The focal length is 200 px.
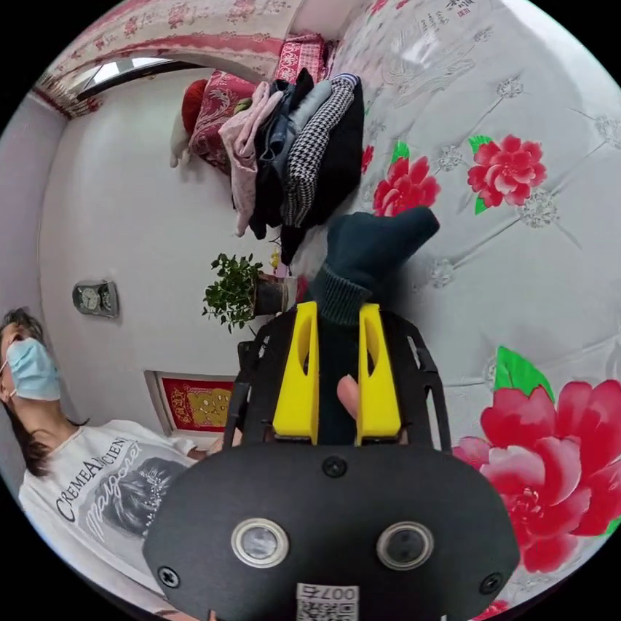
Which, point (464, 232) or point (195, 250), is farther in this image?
point (195, 250)

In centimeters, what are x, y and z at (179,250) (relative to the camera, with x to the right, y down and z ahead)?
(-107.2, -48.1, 144.5)

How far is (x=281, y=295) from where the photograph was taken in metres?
1.182

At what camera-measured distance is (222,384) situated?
1970 millimetres

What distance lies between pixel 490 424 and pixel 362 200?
17.59 inches

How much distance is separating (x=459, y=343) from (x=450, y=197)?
172 mm

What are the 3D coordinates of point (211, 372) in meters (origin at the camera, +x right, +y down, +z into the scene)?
(-0.964, 0.593, 1.819)

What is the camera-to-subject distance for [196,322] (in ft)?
5.429

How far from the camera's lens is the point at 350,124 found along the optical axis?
0.387 meters

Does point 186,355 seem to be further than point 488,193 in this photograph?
Yes

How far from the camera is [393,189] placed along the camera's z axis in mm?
297

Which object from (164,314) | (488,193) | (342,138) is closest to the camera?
(488,193)

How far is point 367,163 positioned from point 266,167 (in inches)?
8.89

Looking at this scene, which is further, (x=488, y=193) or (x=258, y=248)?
(x=258, y=248)

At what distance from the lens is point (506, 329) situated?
0.419ft

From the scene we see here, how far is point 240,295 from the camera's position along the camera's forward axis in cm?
115.3

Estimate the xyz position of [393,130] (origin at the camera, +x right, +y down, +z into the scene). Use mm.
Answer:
(153, -349, 284)

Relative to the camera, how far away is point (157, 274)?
4.750 feet

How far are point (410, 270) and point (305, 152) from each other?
13.43 inches

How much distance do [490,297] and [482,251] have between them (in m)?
0.048

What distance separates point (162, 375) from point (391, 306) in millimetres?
2328

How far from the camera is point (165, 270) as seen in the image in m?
1.460

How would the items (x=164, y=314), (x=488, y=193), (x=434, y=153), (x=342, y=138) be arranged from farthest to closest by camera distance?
(x=164, y=314) → (x=342, y=138) → (x=434, y=153) → (x=488, y=193)
